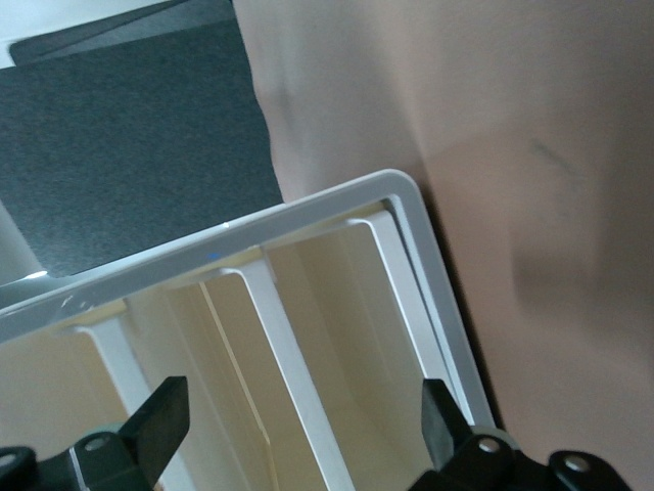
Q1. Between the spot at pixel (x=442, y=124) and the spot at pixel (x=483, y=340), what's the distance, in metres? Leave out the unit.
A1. 0.11

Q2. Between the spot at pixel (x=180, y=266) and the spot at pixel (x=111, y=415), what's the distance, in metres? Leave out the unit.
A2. 0.13

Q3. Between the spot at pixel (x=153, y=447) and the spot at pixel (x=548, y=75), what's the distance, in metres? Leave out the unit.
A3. 0.16

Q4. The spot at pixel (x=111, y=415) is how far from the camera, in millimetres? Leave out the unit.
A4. 228

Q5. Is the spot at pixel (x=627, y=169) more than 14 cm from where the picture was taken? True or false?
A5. False.

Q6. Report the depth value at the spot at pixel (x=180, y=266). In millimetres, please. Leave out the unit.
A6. 167

